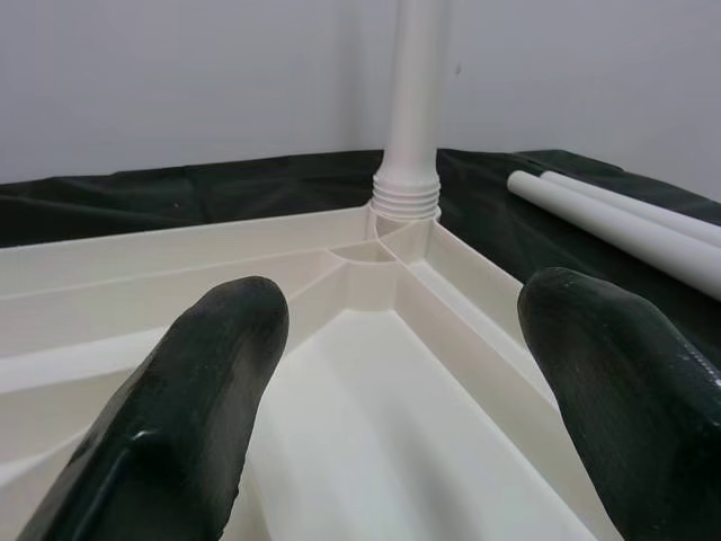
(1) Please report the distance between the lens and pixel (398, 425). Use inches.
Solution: about 7.7 in
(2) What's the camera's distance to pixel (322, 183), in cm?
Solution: about 45.8 cm
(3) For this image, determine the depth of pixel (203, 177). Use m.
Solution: about 0.463 m
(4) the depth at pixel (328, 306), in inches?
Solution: about 10.0 in
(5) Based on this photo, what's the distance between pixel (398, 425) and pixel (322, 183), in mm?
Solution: about 309 mm
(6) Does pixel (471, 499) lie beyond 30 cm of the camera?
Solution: nope
